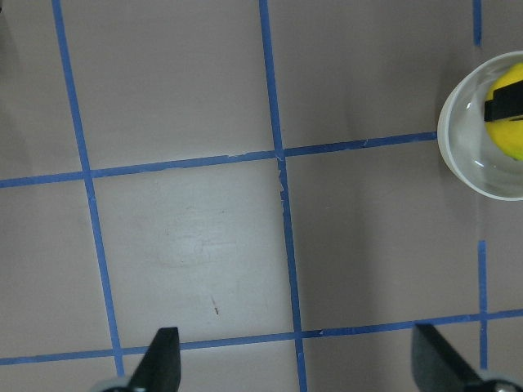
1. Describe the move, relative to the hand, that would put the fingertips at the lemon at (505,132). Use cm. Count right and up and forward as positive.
[23.5, 9.8, 24.4]
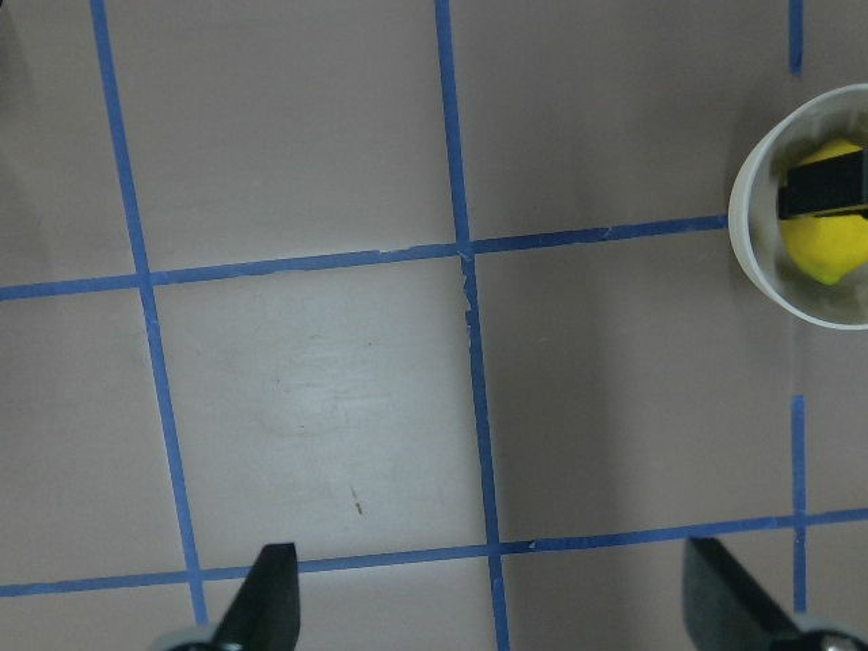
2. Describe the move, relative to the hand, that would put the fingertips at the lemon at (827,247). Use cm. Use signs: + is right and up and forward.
[24.6, 8.1, 27.1]
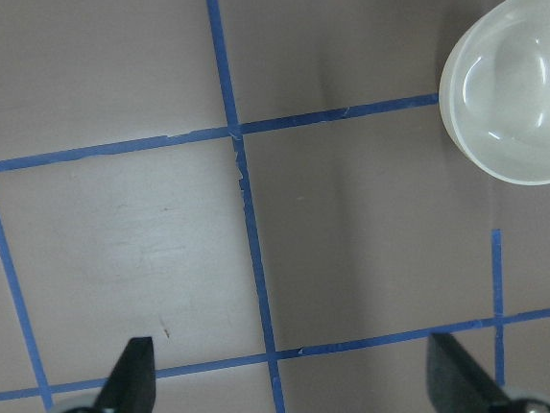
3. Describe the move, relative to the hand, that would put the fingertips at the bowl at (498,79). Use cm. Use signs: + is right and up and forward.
[21.2, 12.5, 26.7]
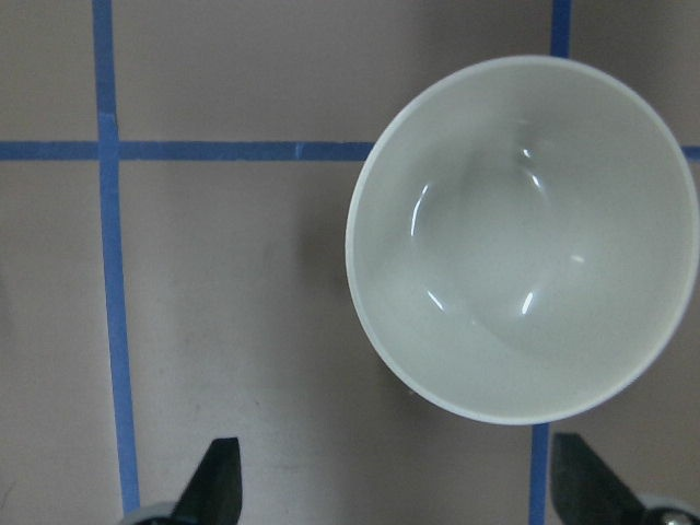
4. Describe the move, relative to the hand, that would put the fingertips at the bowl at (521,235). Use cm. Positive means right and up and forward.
[7.6, 6.0, 11.7]
